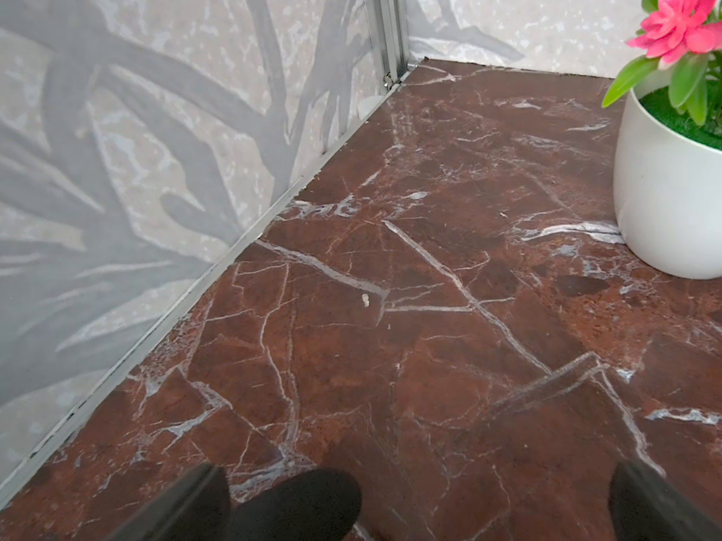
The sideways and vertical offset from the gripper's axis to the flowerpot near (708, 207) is 12 centimetres to the right and 3 centimetres up.
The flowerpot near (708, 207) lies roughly 16 centimetres from the fingertips.
